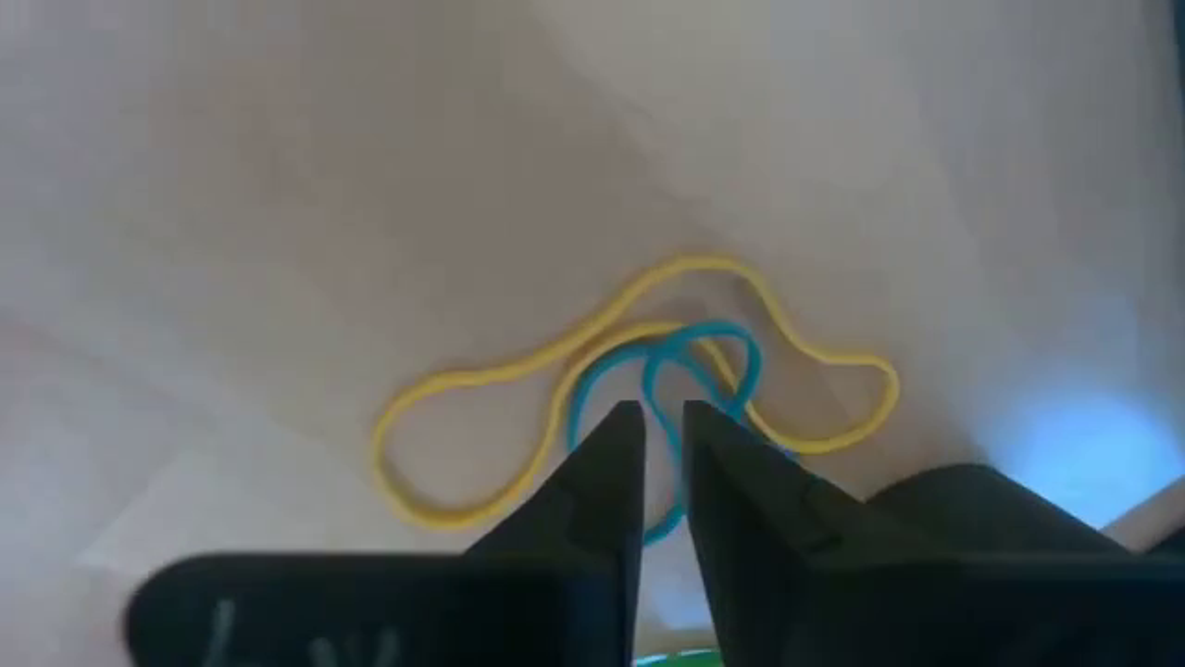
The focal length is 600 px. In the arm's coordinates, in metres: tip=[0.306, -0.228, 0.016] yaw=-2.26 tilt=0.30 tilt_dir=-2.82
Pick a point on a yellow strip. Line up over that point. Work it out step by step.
Yellow strip: pixel (430, 515)
Spot straight below the gripper: (609, 364)
Gap right in the image ≈ -0.041 m
Gap up in the image ≈ -0.037 m
Image right, in the arm's axes = (cos(yaw), sin(yaw)) = (cos(-2.26), sin(-2.26)) = (-0.636, -0.772)
Image up, in the arm's axes = (-sin(yaw), cos(yaw)) = (0.772, -0.636)
Move = gap right × image right + gap up × image up = -0.041 × (-0.636, -0.772) + (-0.037) × (0.772, -0.636) = (-0.002, 0.055) m
Goal = tip + move = (0.306, -0.228) + (-0.002, 0.055) = (0.304, -0.173) m
Distance to move = √((-0.002)² + 0.055²) = 0.055 m
Lined up before the move (within 0.02 m)? 0.055 ≥ 0.02, so no
